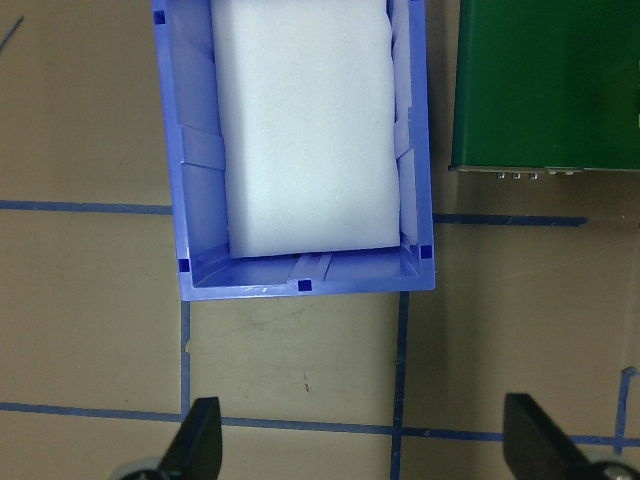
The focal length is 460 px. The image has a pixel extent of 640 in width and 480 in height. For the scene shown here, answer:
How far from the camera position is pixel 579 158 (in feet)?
1.33

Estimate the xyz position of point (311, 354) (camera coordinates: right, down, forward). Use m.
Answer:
(-0.014, 0.128, 0.518)

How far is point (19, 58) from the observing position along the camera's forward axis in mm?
507

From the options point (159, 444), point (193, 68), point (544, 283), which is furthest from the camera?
point (159, 444)

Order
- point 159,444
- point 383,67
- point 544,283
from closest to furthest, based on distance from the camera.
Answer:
point 383,67 < point 544,283 < point 159,444

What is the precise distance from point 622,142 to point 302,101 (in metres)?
0.29

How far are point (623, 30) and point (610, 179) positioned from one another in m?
0.15

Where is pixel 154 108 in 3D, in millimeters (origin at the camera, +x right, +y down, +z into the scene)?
(-184, -143, 501)

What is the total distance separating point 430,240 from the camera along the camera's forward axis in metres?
0.35

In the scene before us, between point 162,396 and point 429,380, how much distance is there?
307mm

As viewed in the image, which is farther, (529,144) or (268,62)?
(268,62)

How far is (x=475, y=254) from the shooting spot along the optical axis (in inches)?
19.40

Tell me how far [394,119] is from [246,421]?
0.37 meters

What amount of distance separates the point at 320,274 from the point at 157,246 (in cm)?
23.1

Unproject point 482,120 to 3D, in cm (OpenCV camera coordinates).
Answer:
(14.0, -10.6, 40.9)

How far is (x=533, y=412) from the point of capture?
0.416 feet

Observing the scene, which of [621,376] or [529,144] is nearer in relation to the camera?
[529,144]

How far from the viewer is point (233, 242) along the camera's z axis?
0.47m

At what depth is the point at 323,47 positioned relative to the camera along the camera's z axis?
447 mm

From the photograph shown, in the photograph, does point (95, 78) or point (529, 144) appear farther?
point (95, 78)

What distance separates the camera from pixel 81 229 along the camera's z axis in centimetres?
52.3

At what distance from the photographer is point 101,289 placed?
0.53 m

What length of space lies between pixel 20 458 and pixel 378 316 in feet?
1.54
